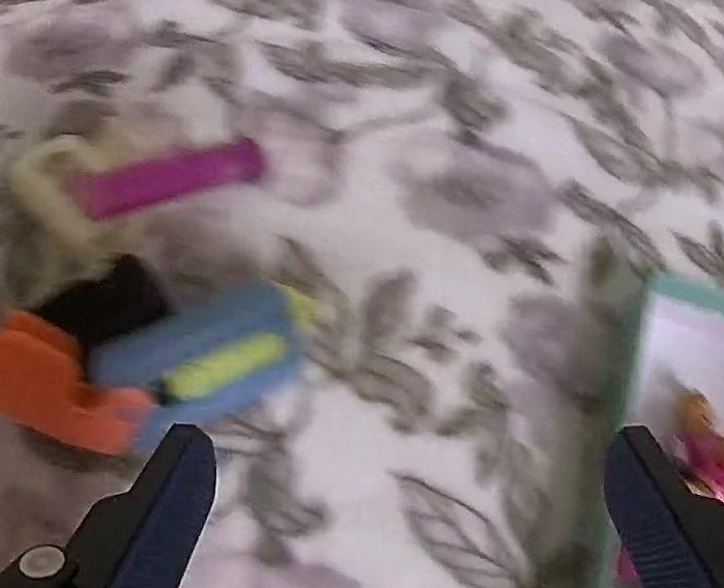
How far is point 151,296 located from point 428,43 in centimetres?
18.6

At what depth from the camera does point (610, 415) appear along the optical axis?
0.771 ft

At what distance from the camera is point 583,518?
0.22m

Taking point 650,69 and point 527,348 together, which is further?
point 650,69

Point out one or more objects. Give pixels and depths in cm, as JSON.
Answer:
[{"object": "floral cloth", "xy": [303, 137], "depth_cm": 27.2}]

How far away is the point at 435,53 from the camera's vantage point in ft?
0.97

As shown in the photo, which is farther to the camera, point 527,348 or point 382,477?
point 527,348

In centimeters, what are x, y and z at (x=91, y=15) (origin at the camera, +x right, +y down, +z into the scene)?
(-13.9, -13.9, 28.0)

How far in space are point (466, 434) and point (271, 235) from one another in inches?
4.23

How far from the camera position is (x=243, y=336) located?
20.6cm

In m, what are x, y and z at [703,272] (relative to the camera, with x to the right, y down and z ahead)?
(0.161, -0.009, 0.270)

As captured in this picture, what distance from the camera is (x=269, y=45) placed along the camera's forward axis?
0.29 m

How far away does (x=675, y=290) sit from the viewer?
0.23 meters

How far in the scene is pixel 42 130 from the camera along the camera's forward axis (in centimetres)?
25.7

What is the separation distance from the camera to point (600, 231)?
0.889 ft

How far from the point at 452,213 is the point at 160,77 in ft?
0.49

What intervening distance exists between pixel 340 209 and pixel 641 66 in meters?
0.20

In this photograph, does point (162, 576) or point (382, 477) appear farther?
point (382, 477)
